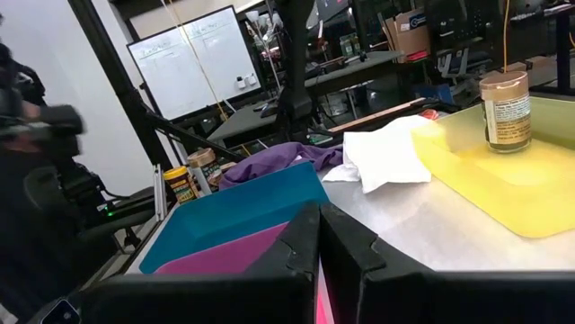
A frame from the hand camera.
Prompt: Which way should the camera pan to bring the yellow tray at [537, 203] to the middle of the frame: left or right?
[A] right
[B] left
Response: [A]

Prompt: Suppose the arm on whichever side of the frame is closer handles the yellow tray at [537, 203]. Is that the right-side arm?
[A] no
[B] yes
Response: [B]

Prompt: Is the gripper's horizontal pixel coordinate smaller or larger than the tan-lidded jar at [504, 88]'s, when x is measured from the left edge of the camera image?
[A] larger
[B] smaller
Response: [B]

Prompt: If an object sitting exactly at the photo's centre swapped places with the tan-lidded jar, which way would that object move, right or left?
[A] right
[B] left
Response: [A]

